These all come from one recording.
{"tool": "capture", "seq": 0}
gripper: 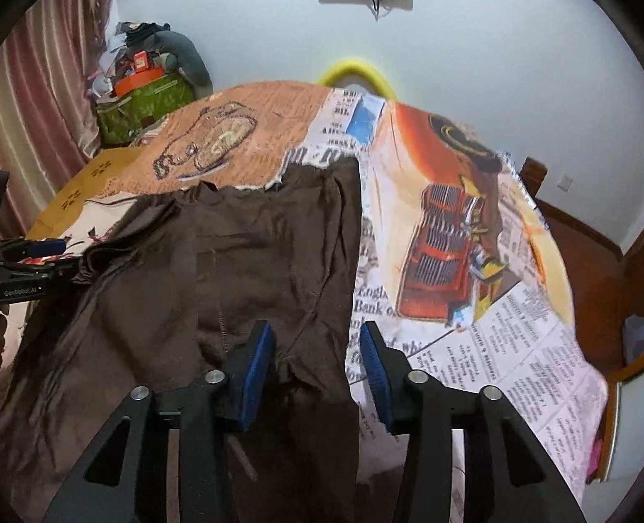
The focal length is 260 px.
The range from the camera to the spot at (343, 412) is 4.1 inches.
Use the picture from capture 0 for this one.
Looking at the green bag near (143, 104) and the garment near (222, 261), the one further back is the green bag.
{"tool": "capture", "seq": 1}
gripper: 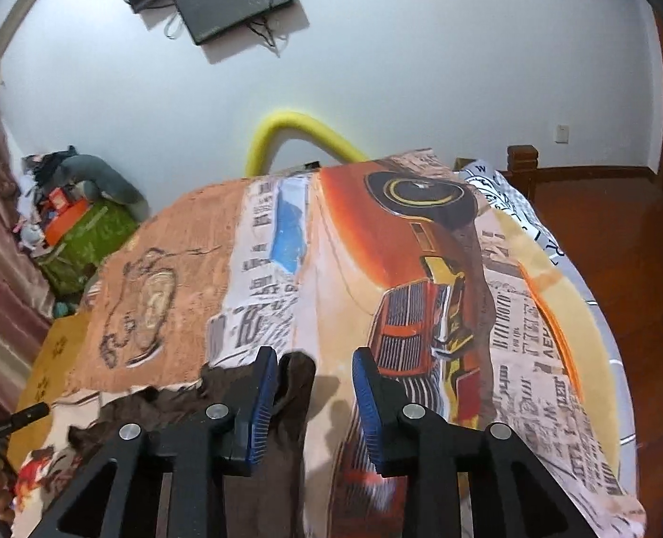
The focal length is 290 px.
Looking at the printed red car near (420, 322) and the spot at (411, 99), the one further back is the spot at (411, 99).
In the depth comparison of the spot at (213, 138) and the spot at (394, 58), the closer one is the spot at (394, 58).
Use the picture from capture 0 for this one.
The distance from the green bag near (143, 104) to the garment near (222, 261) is 55.4 inches.
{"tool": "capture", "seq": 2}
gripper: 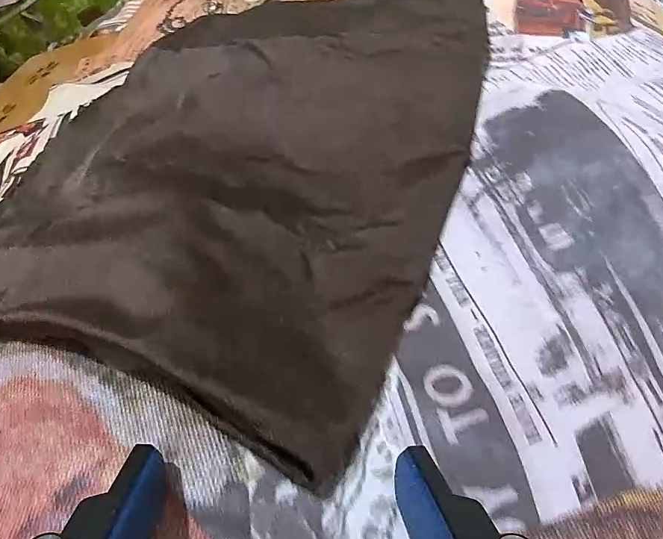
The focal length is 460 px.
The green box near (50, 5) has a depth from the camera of 45.0 inches.
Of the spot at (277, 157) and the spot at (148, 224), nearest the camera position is the spot at (148, 224).
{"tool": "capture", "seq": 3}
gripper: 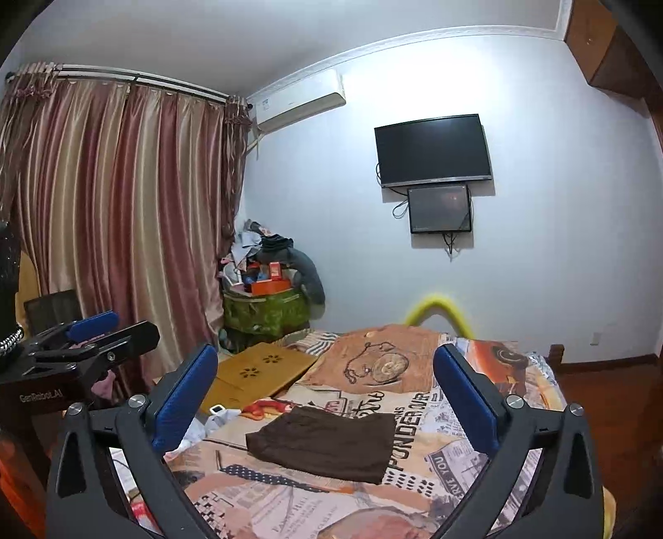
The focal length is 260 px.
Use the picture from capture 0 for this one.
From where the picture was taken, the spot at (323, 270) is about 6.2 inches away.
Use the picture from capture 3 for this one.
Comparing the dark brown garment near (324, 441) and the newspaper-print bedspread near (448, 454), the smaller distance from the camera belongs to the newspaper-print bedspread.
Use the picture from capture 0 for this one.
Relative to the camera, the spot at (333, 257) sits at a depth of 6.4 inches.
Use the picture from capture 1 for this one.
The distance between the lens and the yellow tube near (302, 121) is 41.0 inches.
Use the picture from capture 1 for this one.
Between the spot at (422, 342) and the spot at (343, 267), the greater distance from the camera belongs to the spot at (343, 267).
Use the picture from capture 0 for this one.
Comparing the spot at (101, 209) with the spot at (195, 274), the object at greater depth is the spot at (101, 209).
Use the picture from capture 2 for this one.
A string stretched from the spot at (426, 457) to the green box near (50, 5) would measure 66.1 inches.
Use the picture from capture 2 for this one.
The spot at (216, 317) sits 5.7 inches from the camera.
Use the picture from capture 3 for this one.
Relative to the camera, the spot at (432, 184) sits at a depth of 57.5 inches.
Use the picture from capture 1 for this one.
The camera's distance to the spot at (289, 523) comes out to 4.7 inches.
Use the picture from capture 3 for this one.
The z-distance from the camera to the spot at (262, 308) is 68.3 inches.
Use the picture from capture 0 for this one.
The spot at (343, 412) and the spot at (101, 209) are 20.1 inches apart.
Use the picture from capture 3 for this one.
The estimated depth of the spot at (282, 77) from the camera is 74.5 inches.
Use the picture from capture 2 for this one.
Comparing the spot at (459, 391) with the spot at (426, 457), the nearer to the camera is the spot at (426, 457).
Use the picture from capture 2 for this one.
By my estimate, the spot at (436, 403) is 5.3 inches from the camera.
